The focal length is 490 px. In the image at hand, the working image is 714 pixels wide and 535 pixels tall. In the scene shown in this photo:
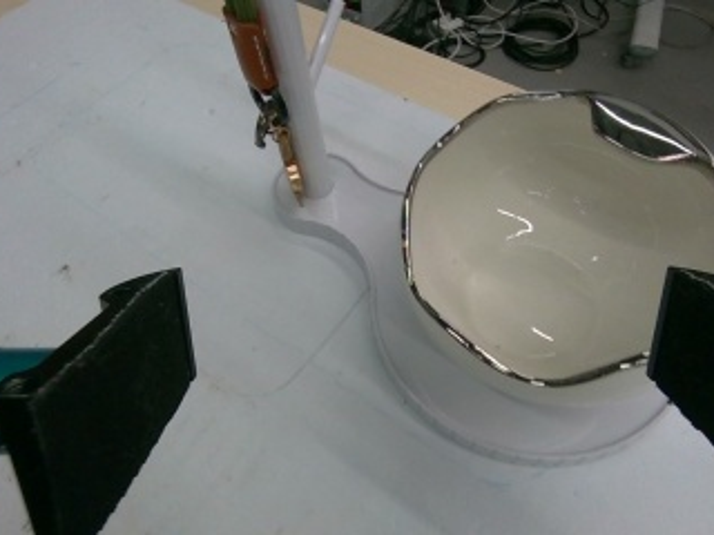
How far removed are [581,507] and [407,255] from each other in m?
0.14

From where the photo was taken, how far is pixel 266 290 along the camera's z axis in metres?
0.29

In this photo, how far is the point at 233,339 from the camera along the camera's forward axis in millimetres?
273

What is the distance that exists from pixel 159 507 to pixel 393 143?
0.26m

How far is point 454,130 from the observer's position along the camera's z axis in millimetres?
219

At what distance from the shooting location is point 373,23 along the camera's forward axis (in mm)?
1428

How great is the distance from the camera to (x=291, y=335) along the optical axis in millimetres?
272

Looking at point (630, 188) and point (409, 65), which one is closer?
point (630, 188)

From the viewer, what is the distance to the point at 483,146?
0.23 m

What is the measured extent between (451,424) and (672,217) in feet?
0.43

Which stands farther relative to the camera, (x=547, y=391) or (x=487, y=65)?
(x=487, y=65)

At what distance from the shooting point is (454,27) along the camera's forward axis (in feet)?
4.61

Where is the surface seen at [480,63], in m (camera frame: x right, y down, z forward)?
(0.351, -0.579, 1.362)

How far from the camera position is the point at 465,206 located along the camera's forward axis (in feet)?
0.78

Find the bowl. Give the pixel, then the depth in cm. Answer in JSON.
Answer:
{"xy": [567, 248], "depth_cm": 24.8}

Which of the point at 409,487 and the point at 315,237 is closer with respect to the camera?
the point at 409,487

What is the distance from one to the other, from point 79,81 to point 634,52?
136.7 centimetres

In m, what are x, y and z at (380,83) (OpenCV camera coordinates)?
(0.019, -0.149, 0.392)
